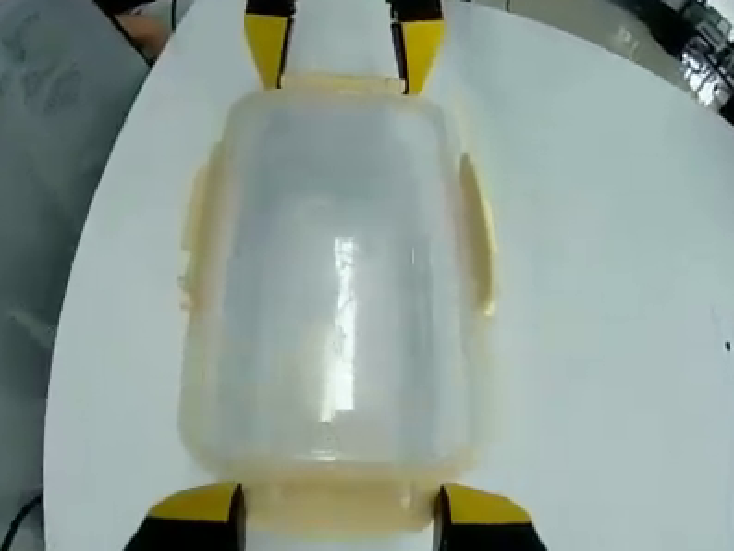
* **camera distance difference the spot at pixel [500, 281] vs the spot at pixel [405, 313]:** 7.0 centimetres
* **depth to the spot at pixel [629, 485]:** 20.5 centimetres
* **camera-nearest of the spot at pixel [337, 548] and the spot at pixel [30, 222]:** the spot at pixel [337, 548]
